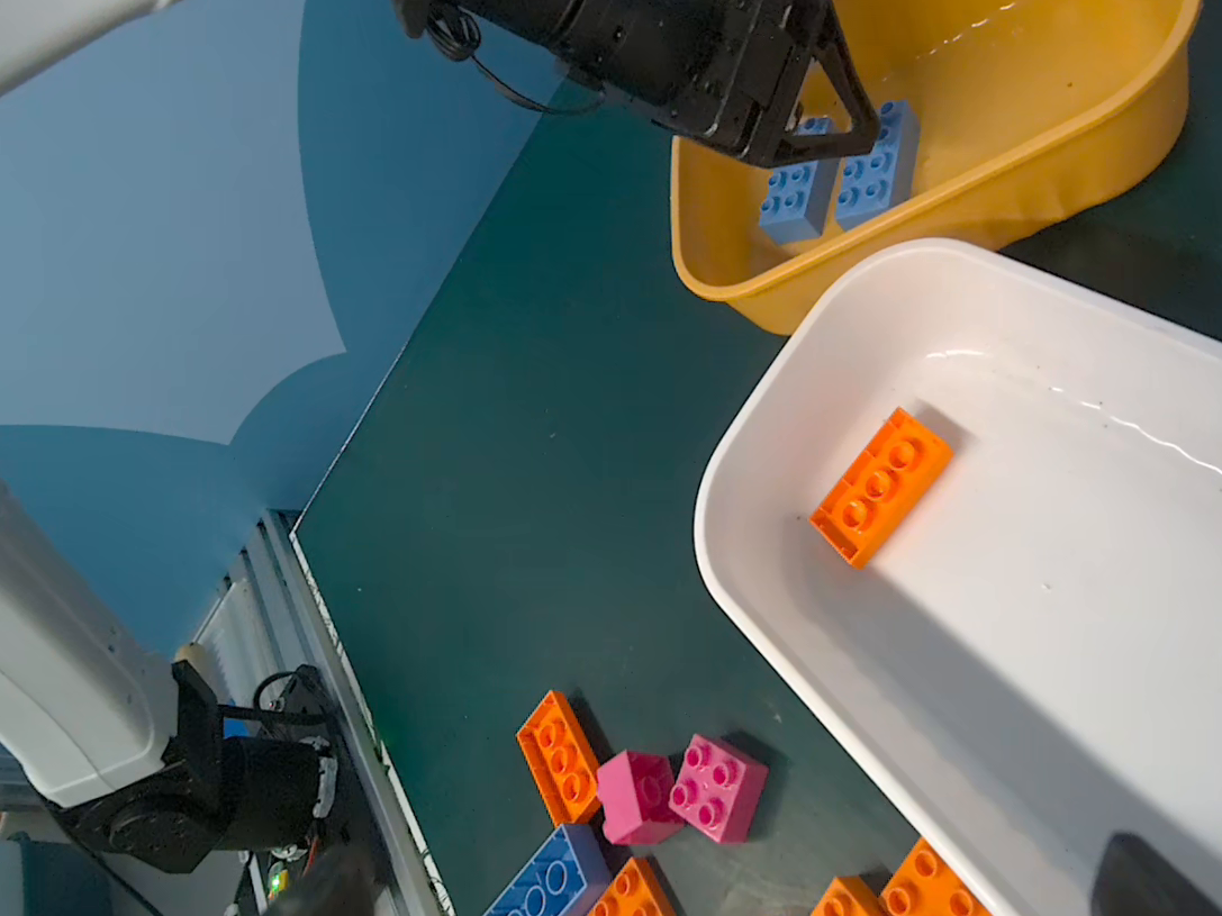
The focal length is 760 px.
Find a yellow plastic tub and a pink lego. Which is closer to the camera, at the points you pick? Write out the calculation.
Yellow plastic tub: pixel (1021, 15), depth ≈ 39.5 cm
Pink lego: pixel (714, 797), depth ≈ 32.6 cm
Depths: 32.6 < 39.5
Closer: pink lego
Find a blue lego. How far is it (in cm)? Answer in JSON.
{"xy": [557, 886], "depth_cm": 35.9}
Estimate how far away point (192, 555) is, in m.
0.707
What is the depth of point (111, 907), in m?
0.622
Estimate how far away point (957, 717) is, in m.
0.295
